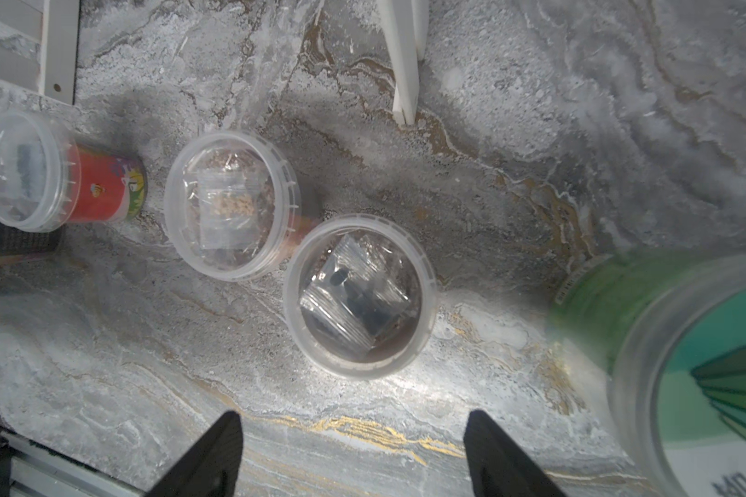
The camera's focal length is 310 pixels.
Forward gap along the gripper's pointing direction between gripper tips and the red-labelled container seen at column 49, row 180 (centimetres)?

12 cm

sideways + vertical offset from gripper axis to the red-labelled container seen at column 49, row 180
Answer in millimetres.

181 mm to the left; 43 mm up

